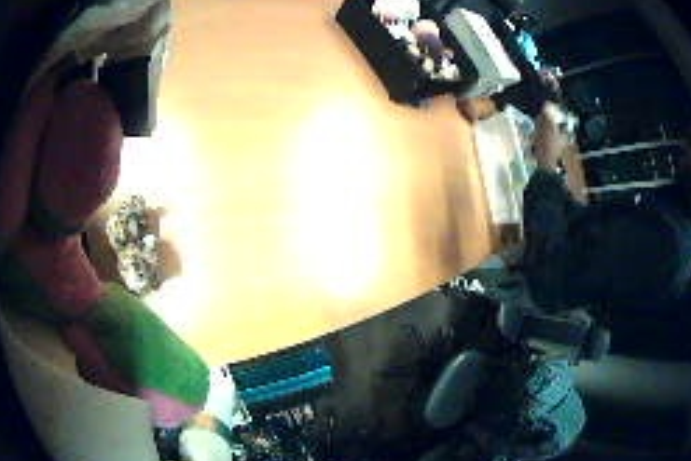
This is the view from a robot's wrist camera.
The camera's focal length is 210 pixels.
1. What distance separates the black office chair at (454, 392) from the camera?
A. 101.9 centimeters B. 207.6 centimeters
A
